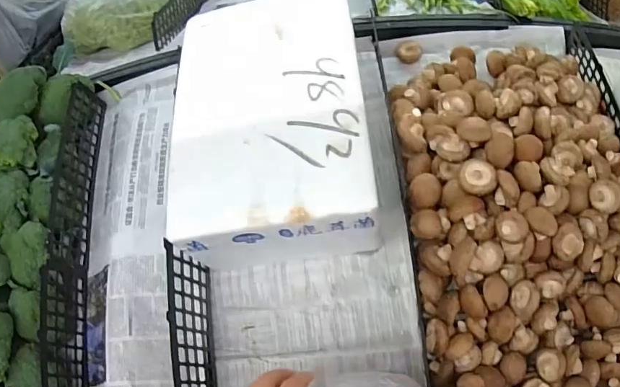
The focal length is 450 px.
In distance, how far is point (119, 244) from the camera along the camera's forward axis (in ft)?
2.32

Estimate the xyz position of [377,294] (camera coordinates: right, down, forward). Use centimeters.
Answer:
(10.0, 15.0, 64.7)

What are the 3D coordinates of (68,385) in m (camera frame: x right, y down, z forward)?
(-0.413, 0.293, 0.610)

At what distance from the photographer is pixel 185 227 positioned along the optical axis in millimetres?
554

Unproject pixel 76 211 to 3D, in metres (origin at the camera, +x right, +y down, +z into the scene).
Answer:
(-0.436, 0.014, 0.752)

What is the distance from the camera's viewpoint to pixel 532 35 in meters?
0.78

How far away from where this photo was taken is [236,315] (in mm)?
668

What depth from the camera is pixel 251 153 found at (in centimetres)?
57.7

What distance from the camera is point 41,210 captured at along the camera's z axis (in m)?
0.69

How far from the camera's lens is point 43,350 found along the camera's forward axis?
0.58m

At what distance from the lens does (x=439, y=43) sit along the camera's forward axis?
2.735 feet

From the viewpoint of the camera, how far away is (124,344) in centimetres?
61.8
